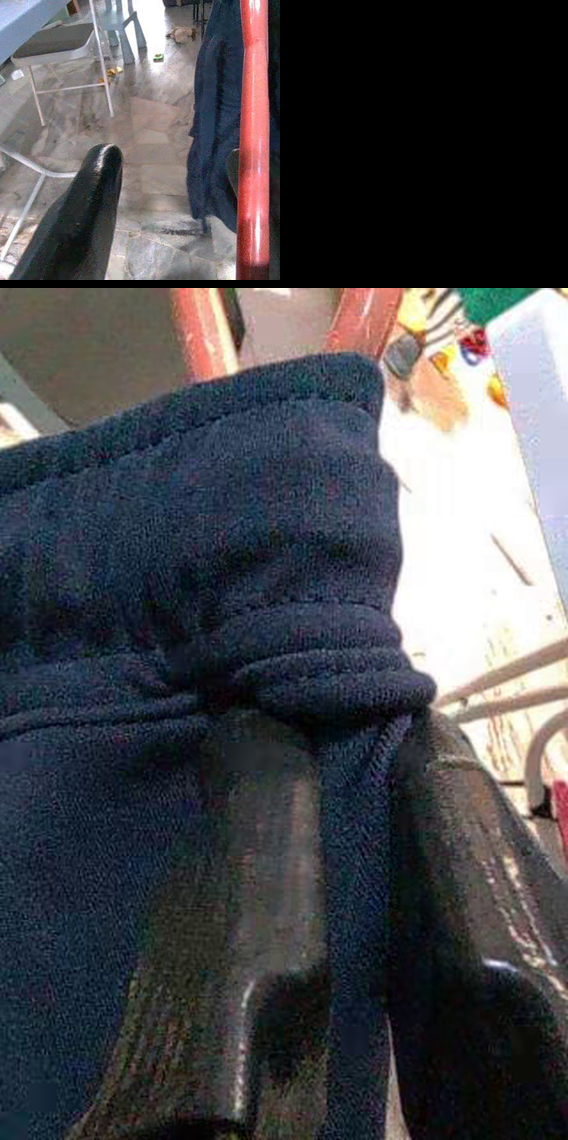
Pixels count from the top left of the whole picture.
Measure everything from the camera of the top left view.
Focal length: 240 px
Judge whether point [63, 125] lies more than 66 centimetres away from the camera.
Yes
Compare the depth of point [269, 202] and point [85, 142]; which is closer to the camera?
Point [269, 202]
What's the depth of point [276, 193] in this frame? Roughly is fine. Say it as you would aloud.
Seven centimetres
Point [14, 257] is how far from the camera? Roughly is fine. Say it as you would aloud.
Ninety centimetres
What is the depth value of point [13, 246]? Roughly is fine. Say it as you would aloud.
Ninety-three centimetres
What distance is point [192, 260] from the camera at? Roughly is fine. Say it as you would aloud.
Seventy-nine centimetres
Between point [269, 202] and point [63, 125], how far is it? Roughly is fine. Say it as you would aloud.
One hundred thirty-six centimetres
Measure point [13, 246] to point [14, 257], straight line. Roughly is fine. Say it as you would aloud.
Four centimetres
